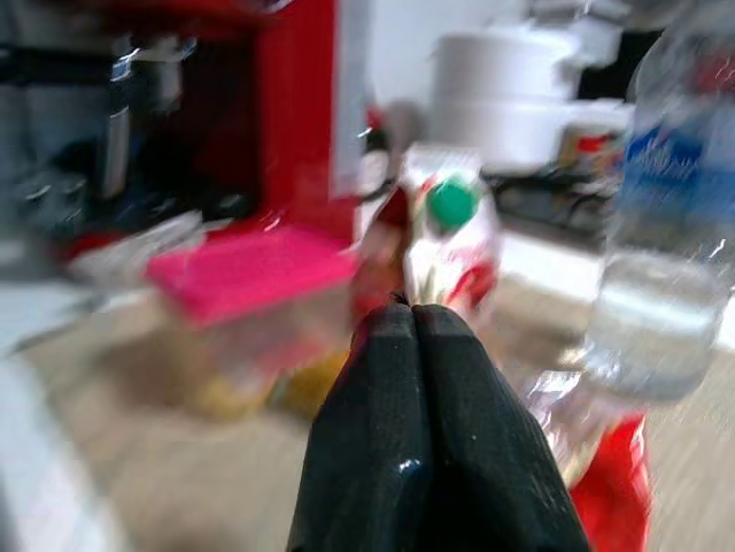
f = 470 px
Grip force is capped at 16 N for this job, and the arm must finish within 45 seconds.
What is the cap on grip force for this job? The grip force is capped at 16 N.
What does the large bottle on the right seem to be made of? It seems to be made of clear plastic.
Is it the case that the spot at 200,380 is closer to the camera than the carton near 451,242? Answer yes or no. Yes.
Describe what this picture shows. A black two-fingered gripper reaches over a cluttered surface holding a carton with a green cap, a clear bottle, a container with a pink lid and some shiny packaging, with a blurry red and white background.
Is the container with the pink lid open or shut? Shut
